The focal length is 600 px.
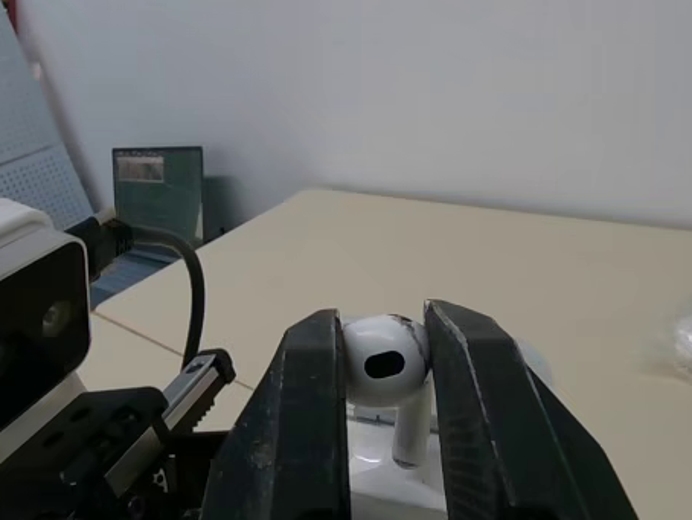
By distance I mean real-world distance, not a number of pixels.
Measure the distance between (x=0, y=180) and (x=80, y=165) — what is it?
0.568 feet

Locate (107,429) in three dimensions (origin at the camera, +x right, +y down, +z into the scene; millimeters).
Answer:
(-60, 43, 148)

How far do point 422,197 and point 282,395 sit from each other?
758 millimetres

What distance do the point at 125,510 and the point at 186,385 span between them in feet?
0.140

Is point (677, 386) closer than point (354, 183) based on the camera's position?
Yes

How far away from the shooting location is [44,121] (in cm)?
135.7

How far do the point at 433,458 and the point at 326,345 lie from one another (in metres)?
0.044

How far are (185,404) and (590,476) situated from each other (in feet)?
0.431

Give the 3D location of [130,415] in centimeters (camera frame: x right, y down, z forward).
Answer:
(-5.7, 4.1, 15.6)

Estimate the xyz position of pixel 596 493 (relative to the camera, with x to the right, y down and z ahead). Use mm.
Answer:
(26, 24, 62)

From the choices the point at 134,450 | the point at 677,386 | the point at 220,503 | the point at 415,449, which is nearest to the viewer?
the point at 220,503

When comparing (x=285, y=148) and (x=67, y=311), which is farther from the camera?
(x=285, y=148)

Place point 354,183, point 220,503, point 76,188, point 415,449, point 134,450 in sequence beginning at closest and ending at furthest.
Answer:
point 220,503, point 415,449, point 134,450, point 354,183, point 76,188

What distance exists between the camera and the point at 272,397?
73 mm

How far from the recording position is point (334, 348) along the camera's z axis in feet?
0.264

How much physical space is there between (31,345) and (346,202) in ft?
2.427

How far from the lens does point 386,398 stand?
0.320 feet

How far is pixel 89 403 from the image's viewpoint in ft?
0.530

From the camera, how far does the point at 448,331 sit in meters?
0.087

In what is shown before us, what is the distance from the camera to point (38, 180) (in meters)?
1.365

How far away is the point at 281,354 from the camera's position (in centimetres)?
8.1

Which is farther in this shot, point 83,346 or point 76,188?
point 76,188

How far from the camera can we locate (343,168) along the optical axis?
87.9 cm
